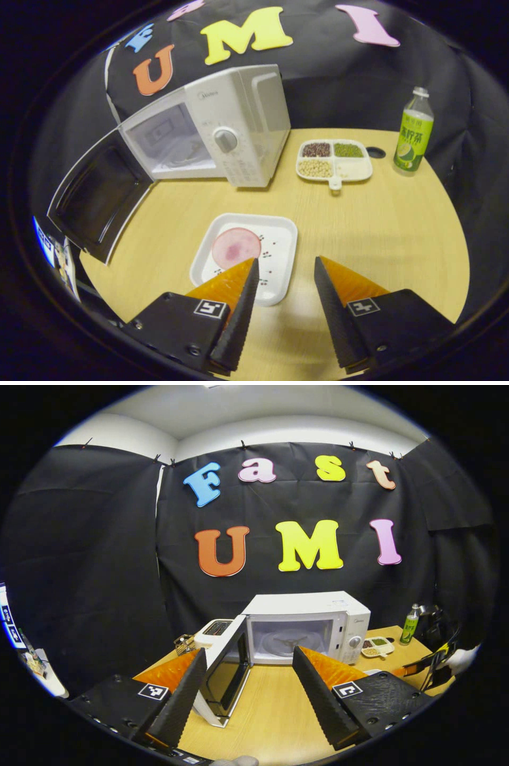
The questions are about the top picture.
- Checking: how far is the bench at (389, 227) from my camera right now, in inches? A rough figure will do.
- About 8 in.
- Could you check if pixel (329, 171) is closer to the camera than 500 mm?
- Yes.
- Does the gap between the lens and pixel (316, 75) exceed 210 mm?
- Yes.
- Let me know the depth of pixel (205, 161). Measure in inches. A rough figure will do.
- About 16 in.
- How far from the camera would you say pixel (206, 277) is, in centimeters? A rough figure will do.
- About 23 cm.
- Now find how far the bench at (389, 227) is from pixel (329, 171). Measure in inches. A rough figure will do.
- About 7 in.
